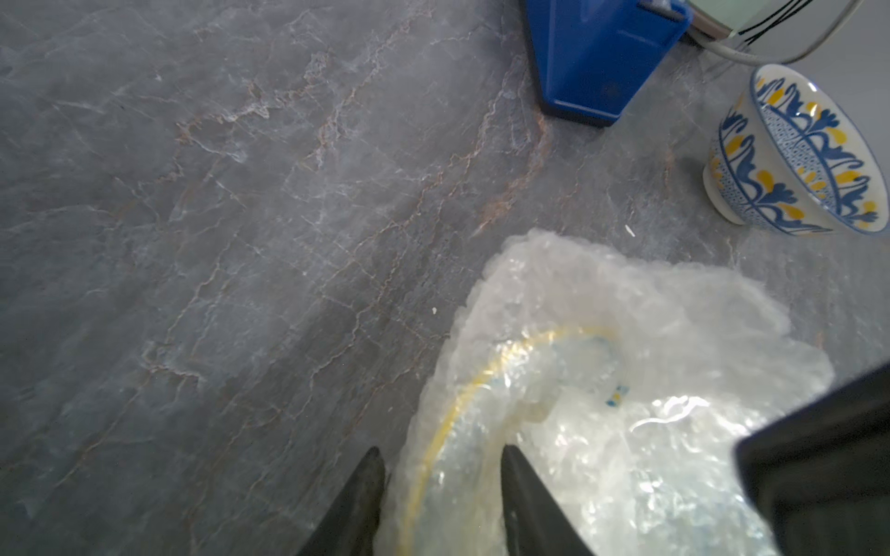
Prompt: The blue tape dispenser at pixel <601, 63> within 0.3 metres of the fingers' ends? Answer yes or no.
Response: yes

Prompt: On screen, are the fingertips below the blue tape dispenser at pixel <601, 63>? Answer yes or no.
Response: yes

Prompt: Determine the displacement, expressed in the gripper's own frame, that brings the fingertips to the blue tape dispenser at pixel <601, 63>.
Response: right 0.089 metres; up 0.111 metres; forward 0.144 metres

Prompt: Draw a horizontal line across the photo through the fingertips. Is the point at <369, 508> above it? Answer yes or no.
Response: no

